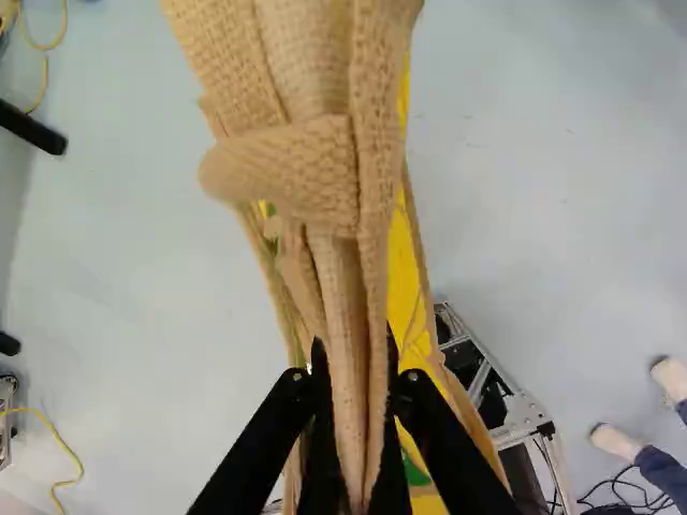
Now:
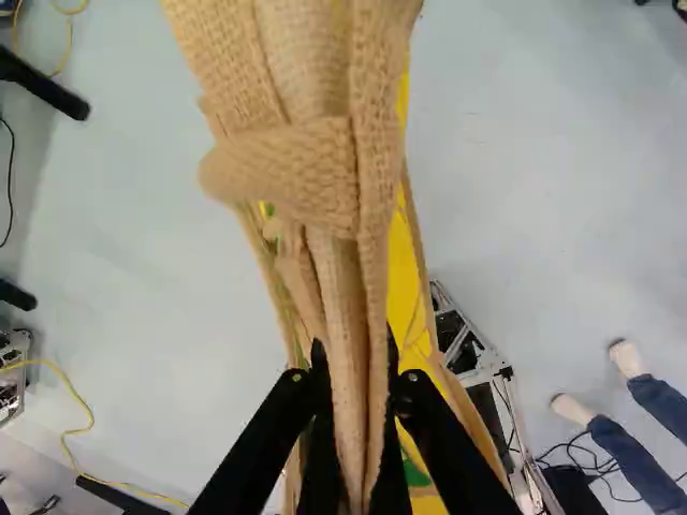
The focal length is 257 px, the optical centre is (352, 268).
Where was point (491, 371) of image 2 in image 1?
[525, 429]
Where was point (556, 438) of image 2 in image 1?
[599, 475]
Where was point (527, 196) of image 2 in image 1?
[540, 202]
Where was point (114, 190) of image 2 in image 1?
[93, 225]
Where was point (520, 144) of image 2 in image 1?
[526, 146]
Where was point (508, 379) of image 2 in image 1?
[549, 437]
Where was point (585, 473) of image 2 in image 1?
[634, 511]
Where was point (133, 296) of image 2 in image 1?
[117, 336]
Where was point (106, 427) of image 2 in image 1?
[96, 478]
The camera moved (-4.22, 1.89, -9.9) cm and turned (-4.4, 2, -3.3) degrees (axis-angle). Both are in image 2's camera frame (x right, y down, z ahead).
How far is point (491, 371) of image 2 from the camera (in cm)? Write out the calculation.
Match in image 1: (525, 429)
Lens distortion: small
Without the rotation = (525, 429) rotated by (4.4, -2, 3.3) degrees = (497, 408)
Parallax in y = 408 - 371 = 37 px
Pixels from centre = 408 - 268 = 140 px
Depth = (focal length * move down - pixels from centre * move ahead) / parallax = (257 * 1.89 - 140 * (-9.9)) / 37 = (485.73 - (-1386)) / 37 = 1871.73 / 37 = 50.6 cm
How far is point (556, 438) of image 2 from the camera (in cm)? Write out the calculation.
Match in image 1: (599, 475)
Lens distortion: too large to triangulate
Depth ≈ 128.1 cm
